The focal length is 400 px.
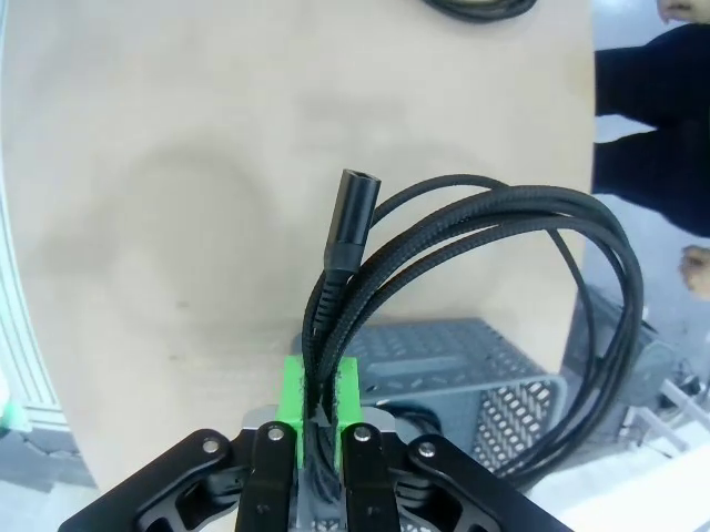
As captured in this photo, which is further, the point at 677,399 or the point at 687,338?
the point at 687,338

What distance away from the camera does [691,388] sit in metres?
1.708

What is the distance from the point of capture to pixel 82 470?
4.771 ft

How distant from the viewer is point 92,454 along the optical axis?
392 mm

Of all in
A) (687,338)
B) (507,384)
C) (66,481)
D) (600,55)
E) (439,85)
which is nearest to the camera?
(507,384)

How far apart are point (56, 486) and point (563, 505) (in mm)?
2455

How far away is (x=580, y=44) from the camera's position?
1.013 feet

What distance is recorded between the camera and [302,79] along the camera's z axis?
11.74 inches

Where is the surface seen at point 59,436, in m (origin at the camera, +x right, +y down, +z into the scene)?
(-1.363, 0.746, 1.392)

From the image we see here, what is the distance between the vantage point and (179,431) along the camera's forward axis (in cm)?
39.3

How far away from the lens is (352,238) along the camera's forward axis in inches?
4.87

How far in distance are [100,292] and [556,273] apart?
1.500 feet

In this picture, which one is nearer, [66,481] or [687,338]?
[66,481]

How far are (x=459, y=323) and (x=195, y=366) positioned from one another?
0.262 meters

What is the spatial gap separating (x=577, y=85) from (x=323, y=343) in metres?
0.362

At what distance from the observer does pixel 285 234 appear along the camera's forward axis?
33.9cm

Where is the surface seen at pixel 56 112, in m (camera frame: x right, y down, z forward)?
(-0.271, -0.147, 0.271)
